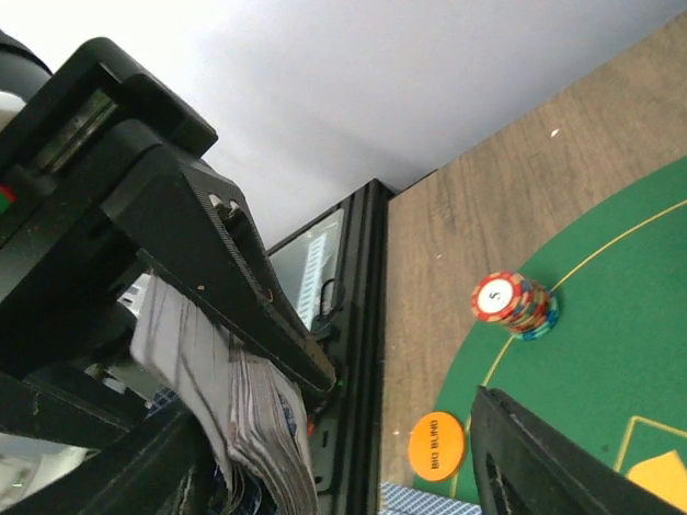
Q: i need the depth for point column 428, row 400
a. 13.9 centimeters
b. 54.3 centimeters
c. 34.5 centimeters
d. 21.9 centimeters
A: c
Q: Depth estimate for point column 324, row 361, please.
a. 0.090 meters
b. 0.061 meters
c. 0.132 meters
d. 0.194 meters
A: c
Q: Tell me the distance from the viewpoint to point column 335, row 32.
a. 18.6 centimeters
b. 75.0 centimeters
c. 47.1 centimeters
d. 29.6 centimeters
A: c
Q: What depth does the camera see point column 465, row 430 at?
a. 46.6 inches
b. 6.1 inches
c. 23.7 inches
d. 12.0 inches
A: d
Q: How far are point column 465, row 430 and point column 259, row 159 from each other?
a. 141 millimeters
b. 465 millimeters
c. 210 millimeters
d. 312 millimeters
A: b
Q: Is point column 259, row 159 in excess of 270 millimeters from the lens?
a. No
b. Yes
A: b
